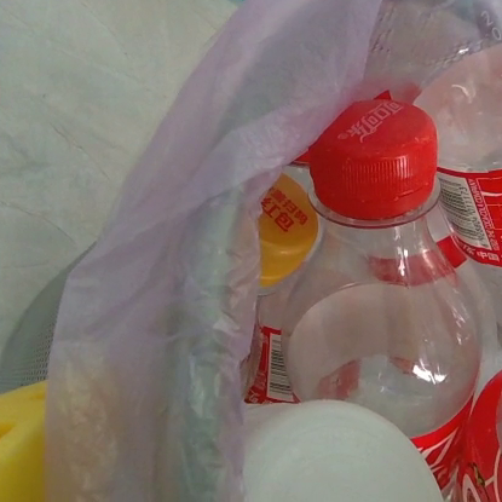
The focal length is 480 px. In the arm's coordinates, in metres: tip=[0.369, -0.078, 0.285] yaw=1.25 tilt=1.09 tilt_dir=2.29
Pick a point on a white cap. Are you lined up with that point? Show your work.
White cap: at (318, 450)
Going straight down, the gripper lands at: (317, 393)
Error right in the image ≈ -0.005 m
Error up in the image ≈ -0.010 m
Image right, in the arm's axes = (cos(yaw), sin(yaw)) = (cos(1.25), sin(1.25)) = (0.315, 0.949)
Image up, in the arm's axes = (-sin(yaw), cos(yaw)) = (-0.949, 0.315)
Move = error right × image right + error up × image up = -0.005 × (0.315, 0.949) + (-0.010) × (-0.949, 0.315) = (0.008, -0.008) m
New position = tip + move = (0.369, -0.078) + (0.008, -0.008) = (0.377, -0.086) m
Length of the move = √(0.008² + (-0.008)²) = 0.011 m
Lined up (within 0.02 m)? 0.011 < 0.02, so yes
